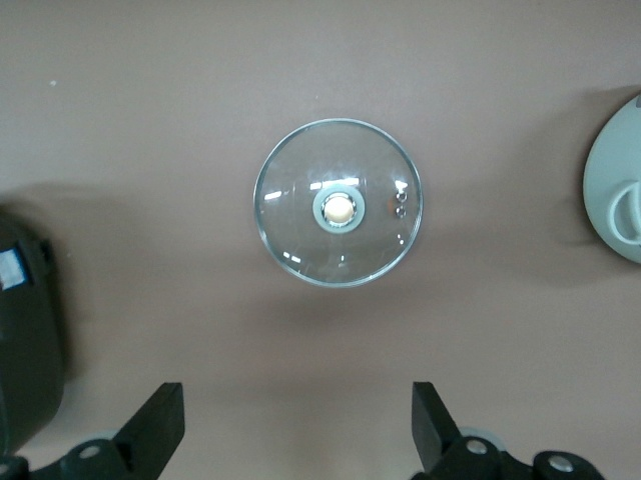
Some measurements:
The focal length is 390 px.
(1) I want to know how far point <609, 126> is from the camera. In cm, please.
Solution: 49.9 cm
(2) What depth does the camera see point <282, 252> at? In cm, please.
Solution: 57.0 cm
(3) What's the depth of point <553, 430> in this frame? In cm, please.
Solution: 61.3 cm
